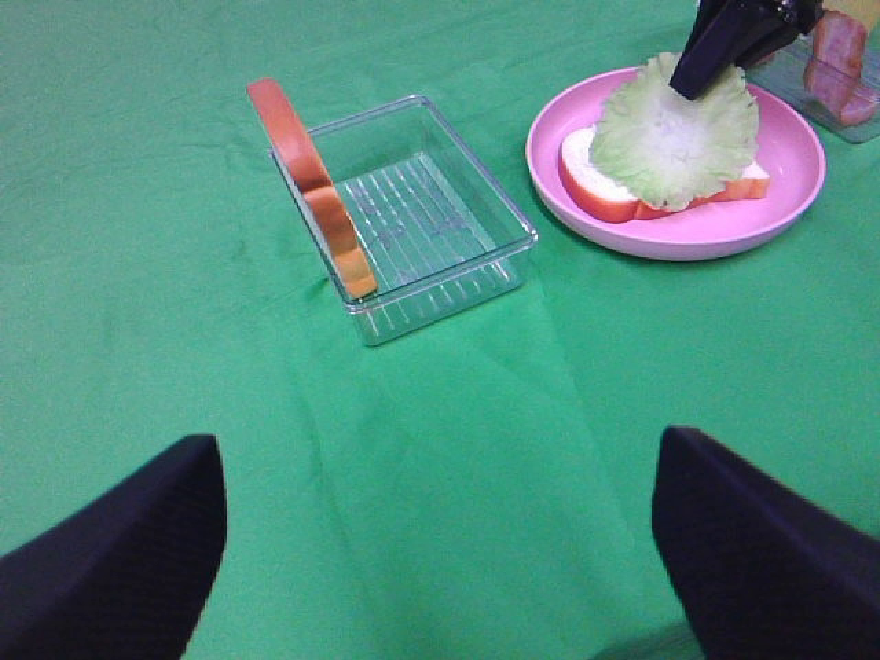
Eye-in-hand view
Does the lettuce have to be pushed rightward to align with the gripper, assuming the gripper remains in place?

no

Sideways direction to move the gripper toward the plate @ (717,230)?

right

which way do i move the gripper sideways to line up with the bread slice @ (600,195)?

right

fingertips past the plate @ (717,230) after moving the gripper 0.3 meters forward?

no

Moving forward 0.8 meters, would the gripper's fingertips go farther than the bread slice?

yes

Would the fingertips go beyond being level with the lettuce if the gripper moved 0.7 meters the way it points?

yes

